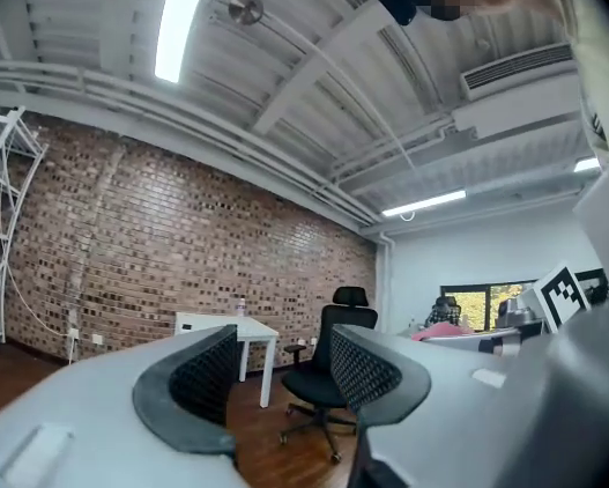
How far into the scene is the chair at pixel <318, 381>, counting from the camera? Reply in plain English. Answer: 1.03 m from the camera.
